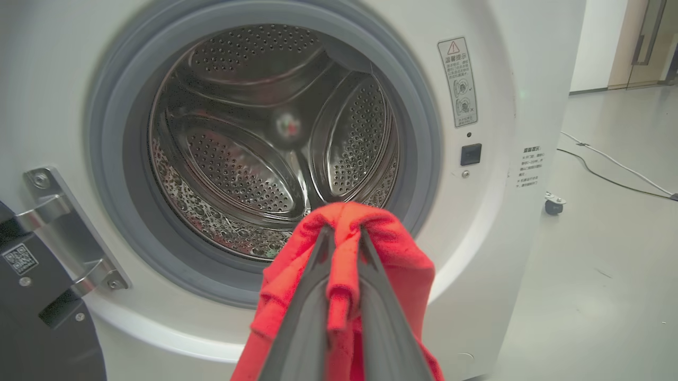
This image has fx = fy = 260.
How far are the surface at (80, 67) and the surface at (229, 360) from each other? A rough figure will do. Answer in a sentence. A straight line from the surface at (80, 67) to the surface at (229, 360) would be 348 millimeters long.
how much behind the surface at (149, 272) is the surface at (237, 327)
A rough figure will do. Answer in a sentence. The front-to-back separation from the surface at (149, 272) back to the surface at (237, 327) is 55 millimeters.
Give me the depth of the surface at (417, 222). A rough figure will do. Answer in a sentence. Seen from the camera, the surface at (417, 222) lies at a depth of 306 millimeters.
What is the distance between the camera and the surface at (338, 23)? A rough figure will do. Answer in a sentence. The distance from the camera to the surface at (338, 23) comes out to 199 millimeters.
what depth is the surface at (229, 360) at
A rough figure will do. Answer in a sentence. In camera coordinates, the surface at (229, 360) has a depth of 333 millimeters.
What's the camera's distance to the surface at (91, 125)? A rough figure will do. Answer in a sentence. From the lens, the surface at (91, 125) is about 202 millimeters away.
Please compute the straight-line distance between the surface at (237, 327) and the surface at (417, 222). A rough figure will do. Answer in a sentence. The real-world distance between the surface at (237, 327) and the surface at (417, 222) is approximately 265 millimeters.
